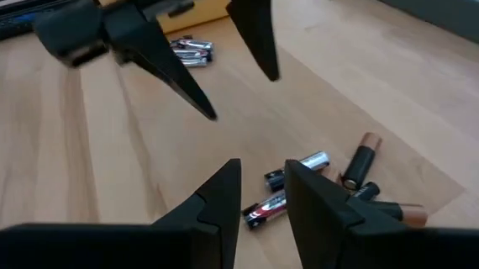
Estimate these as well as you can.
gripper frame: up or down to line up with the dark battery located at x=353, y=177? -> For pointing at the dark battery located at x=353, y=177, the required vertical shift in the end effector's frame is down.
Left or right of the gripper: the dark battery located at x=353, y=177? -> To bring the tool in line with the dark battery located at x=353, y=177, nudge it right.
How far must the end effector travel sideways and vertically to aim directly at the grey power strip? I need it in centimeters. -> To aim the arm at the grey power strip, jog it 22.8 cm to the right and 7.5 cm up.
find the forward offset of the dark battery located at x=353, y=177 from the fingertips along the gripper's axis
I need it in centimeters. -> In the gripper's forward direction, the gap from the tips to the dark battery located at x=353, y=177 measures 6.5 cm.
